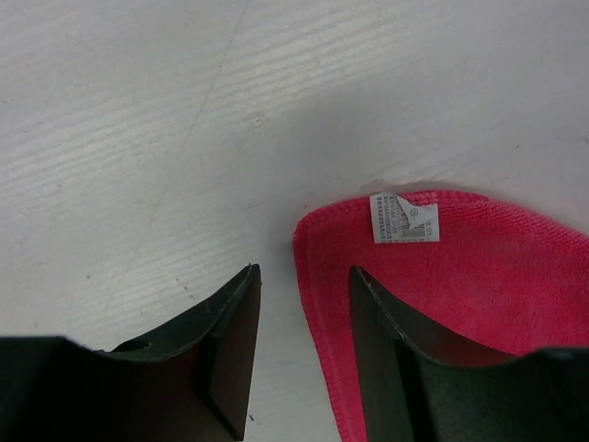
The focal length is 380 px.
- the spot at (241, 87) depth: 0.147m
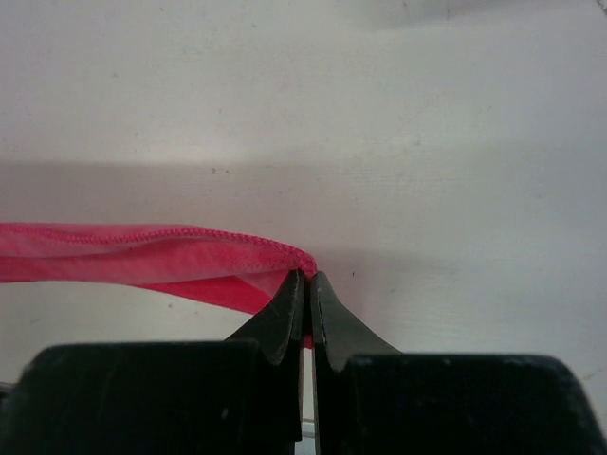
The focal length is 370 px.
- the spot at (467, 159) depth: 0.363m
